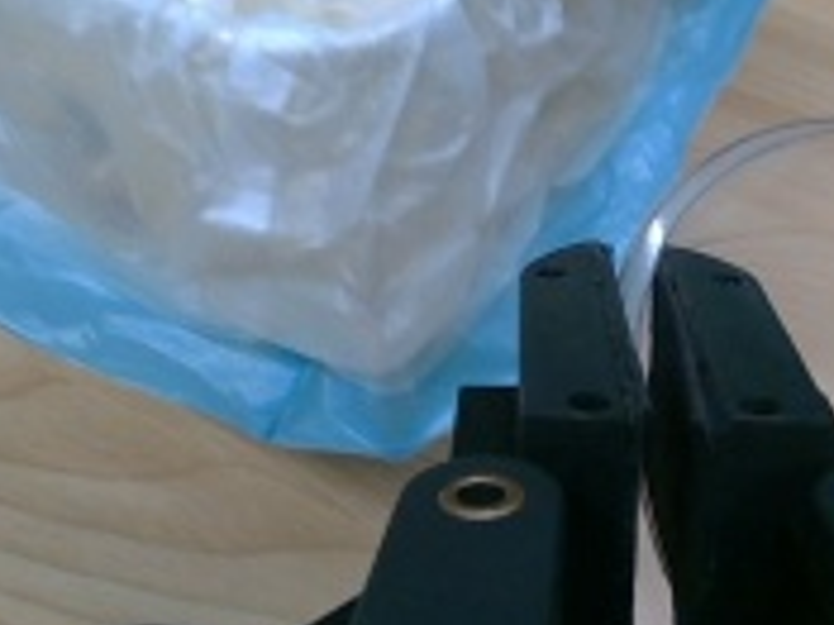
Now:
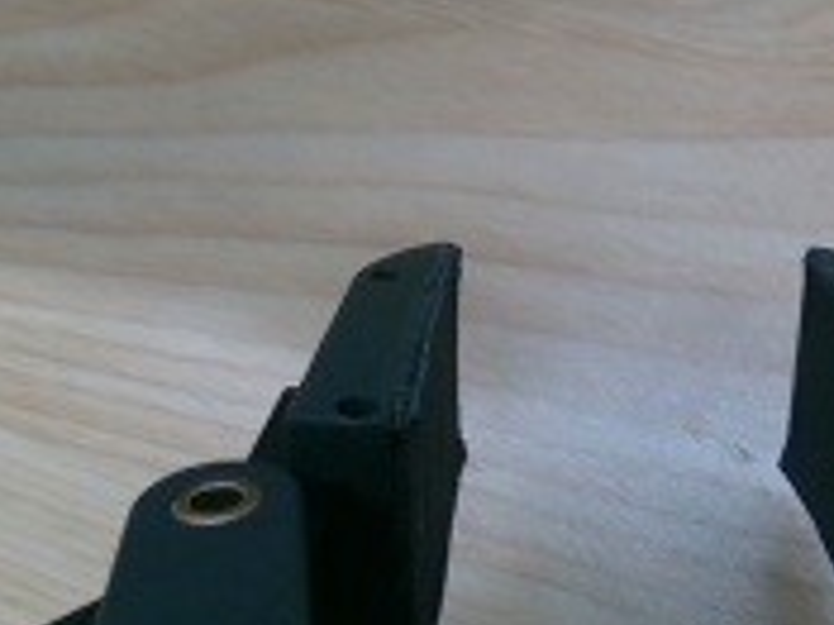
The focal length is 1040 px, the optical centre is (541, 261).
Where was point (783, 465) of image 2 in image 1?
out of view
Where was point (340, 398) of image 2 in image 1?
on the gripper
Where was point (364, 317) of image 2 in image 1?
on the gripper
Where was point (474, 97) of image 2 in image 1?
hidden
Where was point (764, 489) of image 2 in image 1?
out of view
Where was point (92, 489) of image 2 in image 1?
out of view
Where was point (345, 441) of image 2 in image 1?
on the gripper
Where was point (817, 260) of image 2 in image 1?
on the gripper
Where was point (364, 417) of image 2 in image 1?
on the gripper
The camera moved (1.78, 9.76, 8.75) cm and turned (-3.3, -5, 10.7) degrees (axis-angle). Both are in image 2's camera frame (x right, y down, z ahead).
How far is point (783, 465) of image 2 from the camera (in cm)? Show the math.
Same point in image 1: out of view, so can't triangulate
Depth by eye ≈ 12.3 cm
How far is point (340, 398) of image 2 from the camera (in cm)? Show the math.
Same point in image 1: it moves with the camera, so can't triangulate
Depth by eye ≈ 7.5 cm
